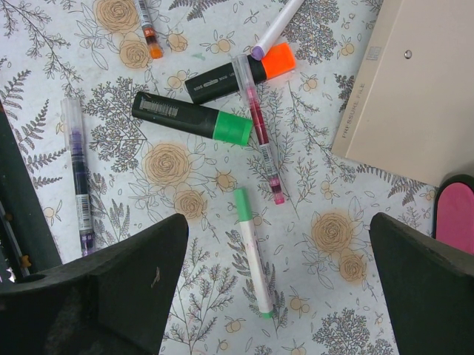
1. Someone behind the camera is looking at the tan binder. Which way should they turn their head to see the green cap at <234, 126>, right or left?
left
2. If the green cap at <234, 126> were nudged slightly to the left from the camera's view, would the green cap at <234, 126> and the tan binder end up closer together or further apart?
further apart
